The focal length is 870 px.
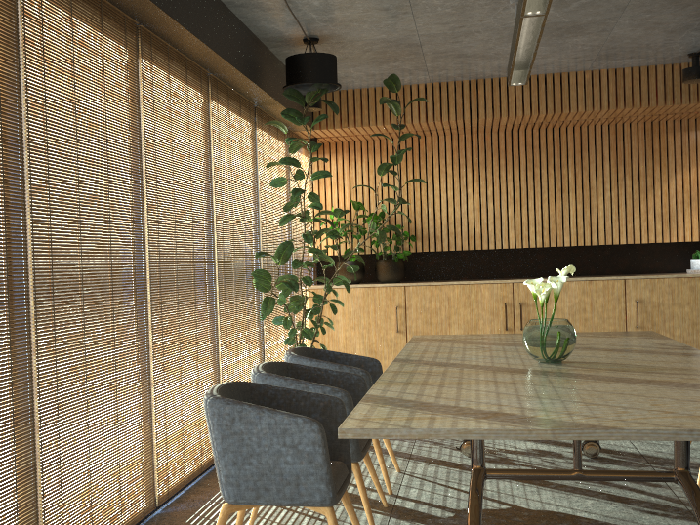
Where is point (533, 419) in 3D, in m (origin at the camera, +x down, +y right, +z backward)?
(0.58, 0.68, -3.24)

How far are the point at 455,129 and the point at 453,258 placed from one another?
165cm

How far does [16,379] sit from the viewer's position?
3895mm

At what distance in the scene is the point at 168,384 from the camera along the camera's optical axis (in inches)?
222

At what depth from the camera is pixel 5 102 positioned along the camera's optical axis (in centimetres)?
374

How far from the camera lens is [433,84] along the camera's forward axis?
31.8 feet

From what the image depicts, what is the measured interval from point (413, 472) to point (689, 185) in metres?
6.12

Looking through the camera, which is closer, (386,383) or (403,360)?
(386,383)

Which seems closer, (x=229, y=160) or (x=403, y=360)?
(x=403, y=360)

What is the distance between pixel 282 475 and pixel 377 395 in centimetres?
58

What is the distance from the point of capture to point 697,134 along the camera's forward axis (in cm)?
1041

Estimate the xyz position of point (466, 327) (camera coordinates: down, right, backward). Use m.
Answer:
(0.76, 1.35, -10.19)

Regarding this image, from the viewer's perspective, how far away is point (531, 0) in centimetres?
469

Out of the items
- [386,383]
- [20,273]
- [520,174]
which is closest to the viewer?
[20,273]

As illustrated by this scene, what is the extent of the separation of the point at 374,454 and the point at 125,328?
2.71 meters

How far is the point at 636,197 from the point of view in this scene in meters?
10.5

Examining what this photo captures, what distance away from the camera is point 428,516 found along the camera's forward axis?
17.0 ft

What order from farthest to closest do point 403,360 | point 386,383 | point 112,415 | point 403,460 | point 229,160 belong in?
point 229,160 → point 403,460 → point 403,360 → point 112,415 → point 386,383

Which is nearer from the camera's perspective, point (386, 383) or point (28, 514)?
point (28, 514)

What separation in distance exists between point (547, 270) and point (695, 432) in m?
7.98

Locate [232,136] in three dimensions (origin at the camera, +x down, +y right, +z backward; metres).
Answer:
(-1.09, -1.01, -7.45)

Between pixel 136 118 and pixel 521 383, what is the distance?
2.80 meters

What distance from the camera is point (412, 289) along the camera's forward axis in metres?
10.3
